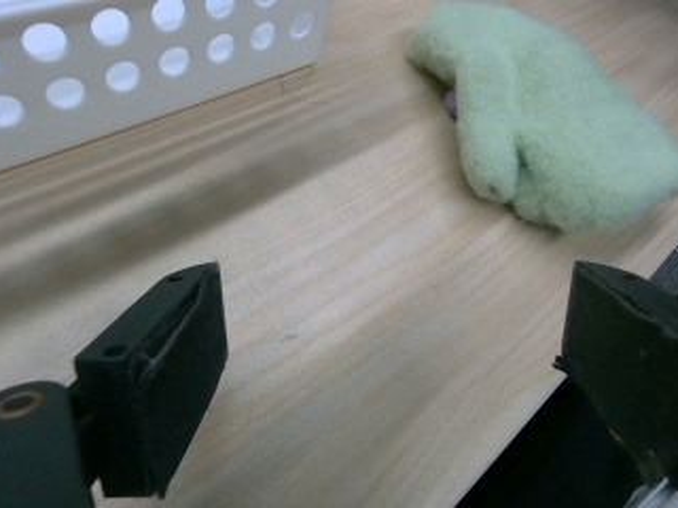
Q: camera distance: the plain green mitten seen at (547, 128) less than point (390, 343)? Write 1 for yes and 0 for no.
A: 0
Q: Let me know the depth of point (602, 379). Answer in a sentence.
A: The camera is 8.0 centimeters from point (602, 379).
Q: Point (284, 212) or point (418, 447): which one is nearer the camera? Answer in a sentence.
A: The nearer one is point (418, 447).
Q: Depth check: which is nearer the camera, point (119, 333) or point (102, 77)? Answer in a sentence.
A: Point (119, 333) sits closer.
